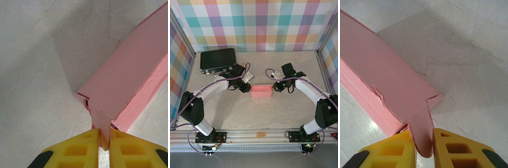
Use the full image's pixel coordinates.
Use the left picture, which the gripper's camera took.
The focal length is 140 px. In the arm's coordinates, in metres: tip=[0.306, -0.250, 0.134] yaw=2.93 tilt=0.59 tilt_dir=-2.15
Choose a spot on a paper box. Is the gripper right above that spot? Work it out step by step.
Paper box: at (139, 66)
Going straight down, the gripper lands at: (84, 115)
Gap right in the image ≈ 0.020 m
Gap up in the image ≈ 0.045 m
Image right, in the arm's axes = (cos(yaw), sin(yaw)) = (cos(2.93), sin(2.93)) = (-0.978, 0.210)
Image up, in the arm's axes = (-sin(yaw), cos(yaw)) = (-0.210, -0.978)
Move = gap right · image right + gap up · image up = 0.020 · (-0.978, 0.210) + 0.045 · (-0.210, -0.978) = (-0.029, -0.040) m
Target = tip + move = (0.306, -0.250) + (-0.029, -0.040) = (0.277, -0.290) m
Length of the move = √((-0.029)² + (-0.040)²) = 0.049 m
Lined up (within 0.02 m)? 0.049 ≥ 0.02, so no
